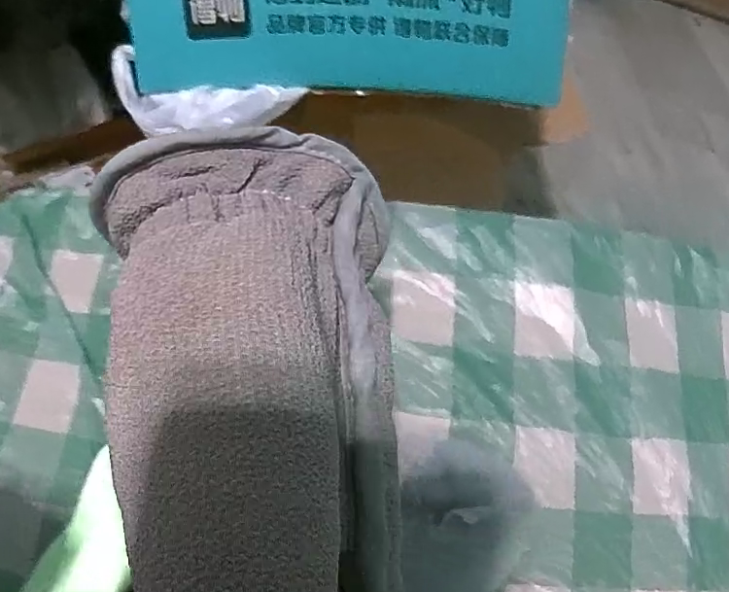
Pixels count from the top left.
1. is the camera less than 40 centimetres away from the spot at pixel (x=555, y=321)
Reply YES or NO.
YES
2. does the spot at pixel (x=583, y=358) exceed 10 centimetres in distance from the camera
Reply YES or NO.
YES
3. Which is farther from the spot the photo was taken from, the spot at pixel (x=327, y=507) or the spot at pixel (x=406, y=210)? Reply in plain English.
The spot at pixel (x=406, y=210) sits farther back.
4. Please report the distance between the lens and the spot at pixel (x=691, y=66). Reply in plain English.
Maybe 113.0 centimetres.
